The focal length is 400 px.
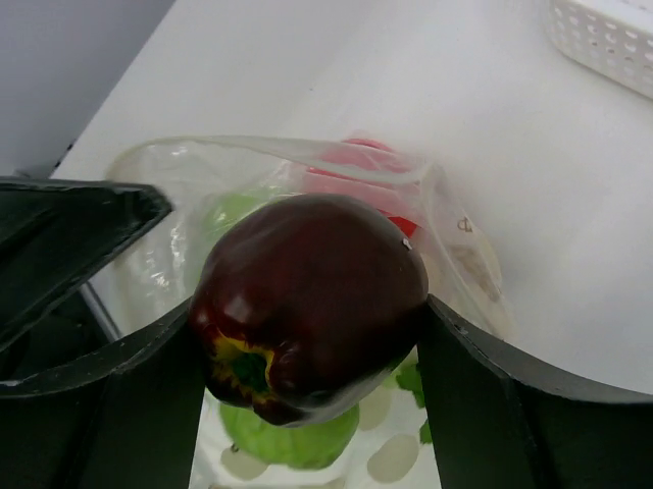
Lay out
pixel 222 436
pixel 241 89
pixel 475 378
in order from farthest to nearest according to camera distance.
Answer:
pixel 241 89
pixel 222 436
pixel 475 378

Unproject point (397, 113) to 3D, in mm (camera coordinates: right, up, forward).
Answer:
(58, 109, 324)

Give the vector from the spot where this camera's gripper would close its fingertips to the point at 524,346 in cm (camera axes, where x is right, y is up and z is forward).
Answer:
(12.7, -4.1, 9.8)

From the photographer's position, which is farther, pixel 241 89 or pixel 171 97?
pixel 171 97

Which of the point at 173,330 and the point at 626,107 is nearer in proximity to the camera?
the point at 173,330

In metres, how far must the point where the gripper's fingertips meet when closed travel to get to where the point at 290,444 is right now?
0.105

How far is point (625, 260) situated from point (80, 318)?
0.466 m

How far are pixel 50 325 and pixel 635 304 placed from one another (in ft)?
1.515

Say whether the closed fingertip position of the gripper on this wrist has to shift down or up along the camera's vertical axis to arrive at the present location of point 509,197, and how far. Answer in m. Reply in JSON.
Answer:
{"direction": "up", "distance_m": 0.055}

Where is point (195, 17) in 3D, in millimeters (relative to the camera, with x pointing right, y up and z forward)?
(-156, 275, 472)

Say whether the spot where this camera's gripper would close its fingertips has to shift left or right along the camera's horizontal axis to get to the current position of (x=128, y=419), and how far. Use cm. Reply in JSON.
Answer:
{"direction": "left", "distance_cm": 3.5}

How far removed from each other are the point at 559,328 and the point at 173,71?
0.466 m

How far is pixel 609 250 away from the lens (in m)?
0.240

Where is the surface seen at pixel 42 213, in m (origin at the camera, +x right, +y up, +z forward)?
(-0.096, 0.012, 0.133)

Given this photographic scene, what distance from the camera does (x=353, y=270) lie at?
0.376 feet

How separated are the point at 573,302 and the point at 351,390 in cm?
19.2

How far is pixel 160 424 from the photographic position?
9.2 cm

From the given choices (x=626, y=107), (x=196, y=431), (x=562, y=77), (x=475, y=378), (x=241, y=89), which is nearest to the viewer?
(x=475, y=378)

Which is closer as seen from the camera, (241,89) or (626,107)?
(626,107)

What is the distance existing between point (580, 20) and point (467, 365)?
22.3 cm

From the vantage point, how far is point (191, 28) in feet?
1.542

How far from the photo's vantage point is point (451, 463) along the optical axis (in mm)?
105

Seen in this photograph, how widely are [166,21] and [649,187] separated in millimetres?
531

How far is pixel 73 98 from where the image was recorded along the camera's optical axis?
550 mm

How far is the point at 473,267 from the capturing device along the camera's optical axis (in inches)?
10.39

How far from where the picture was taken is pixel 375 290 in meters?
0.115

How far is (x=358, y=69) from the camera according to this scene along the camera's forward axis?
0.351 m
